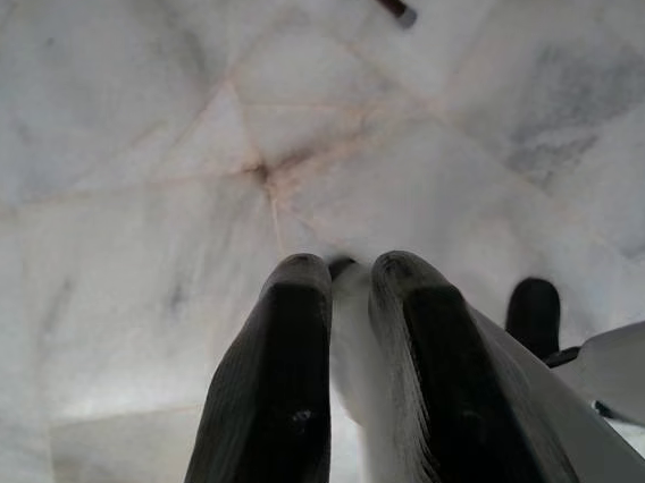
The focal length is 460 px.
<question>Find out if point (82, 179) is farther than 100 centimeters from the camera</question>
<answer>No</answer>
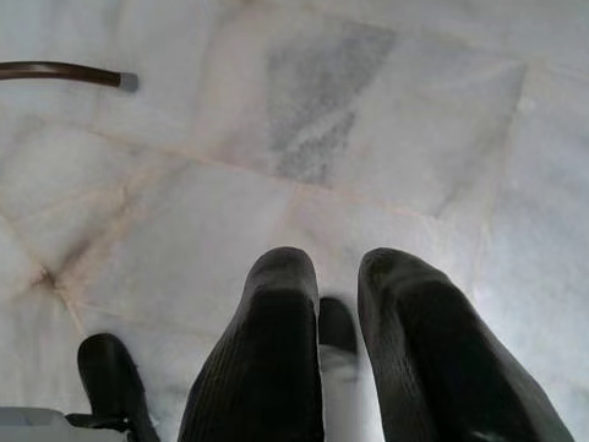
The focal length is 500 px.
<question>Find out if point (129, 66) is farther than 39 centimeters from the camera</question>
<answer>Yes</answer>
